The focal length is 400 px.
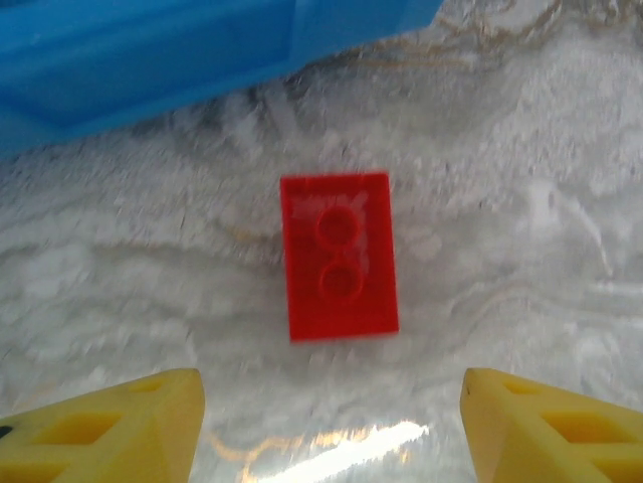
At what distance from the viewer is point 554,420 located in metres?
0.07

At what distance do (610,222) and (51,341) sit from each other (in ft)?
0.66

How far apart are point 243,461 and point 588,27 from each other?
19.8 cm

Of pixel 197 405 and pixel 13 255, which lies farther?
pixel 13 255

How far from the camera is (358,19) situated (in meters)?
0.10

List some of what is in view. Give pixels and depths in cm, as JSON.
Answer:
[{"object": "marbled table covering", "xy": [522, 231], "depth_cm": 14.1}, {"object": "blue tray", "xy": [151, 60], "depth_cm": 8.9}]

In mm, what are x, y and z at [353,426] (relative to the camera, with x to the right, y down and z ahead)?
(9, 64, 136)

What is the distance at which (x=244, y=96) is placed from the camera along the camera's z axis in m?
0.14

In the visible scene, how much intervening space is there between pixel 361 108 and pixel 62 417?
120mm

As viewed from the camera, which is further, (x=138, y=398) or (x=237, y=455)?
(x=237, y=455)

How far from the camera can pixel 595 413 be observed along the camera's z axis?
0.07 meters

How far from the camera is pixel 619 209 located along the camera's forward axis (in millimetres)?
143

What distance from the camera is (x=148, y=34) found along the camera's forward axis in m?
0.08

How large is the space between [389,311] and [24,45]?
4.10 inches

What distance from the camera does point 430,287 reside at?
0.14 meters

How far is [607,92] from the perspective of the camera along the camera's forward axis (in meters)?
0.14

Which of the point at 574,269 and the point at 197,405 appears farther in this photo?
the point at 574,269

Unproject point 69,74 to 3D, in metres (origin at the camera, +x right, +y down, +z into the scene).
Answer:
(-0.056, -0.036, 0.084)
